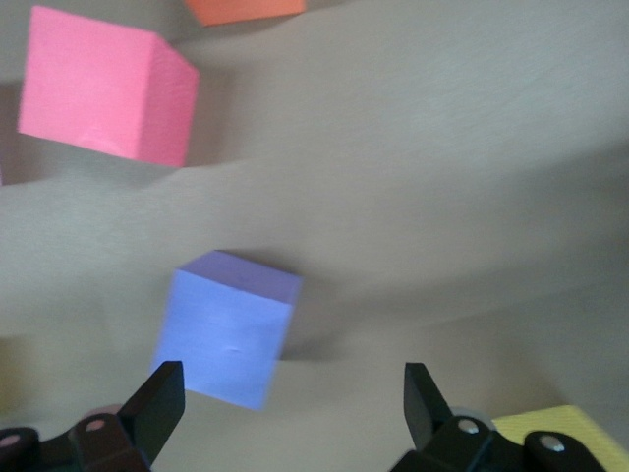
Q: To get the yellow block at (566,420) sliding toward the purple block at (230,307), which side of it do I hit, left or right, camera view?
A: Right
Q: A speaker who always confuses left and right asks for 'the left one' of the purple block at (230,307) and the yellow block at (566,420) in this picture. Which do they actually want, the purple block at (230,307) or the yellow block at (566,420)?
A: The yellow block
Q: If the photo is trimmed a little at a time from the bottom, which of the purple block at (230,307) or the yellow block at (566,420) gets cut off first?
A: The yellow block
Q: If the picture loses rows of pixels from its bottom, does the yellow block at (566,420) outlast the purple block at (230,307)?
A: No
